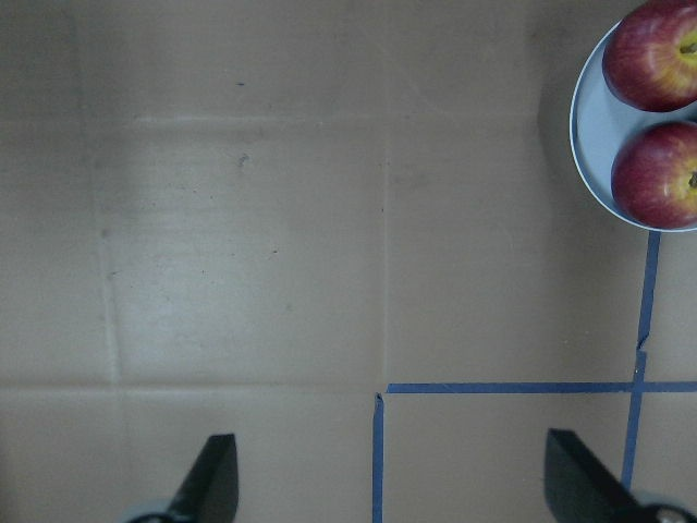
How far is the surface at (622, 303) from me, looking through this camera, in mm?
Maybe 449 mm.
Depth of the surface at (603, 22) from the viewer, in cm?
Around 40.1 cm.
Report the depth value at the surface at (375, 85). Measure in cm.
41.3 cm, roughly.
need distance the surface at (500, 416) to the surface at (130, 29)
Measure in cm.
The distance is about 46.4 cm.
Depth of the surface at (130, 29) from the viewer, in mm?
Depth: 406 mm.
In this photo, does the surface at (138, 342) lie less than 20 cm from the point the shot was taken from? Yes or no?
No
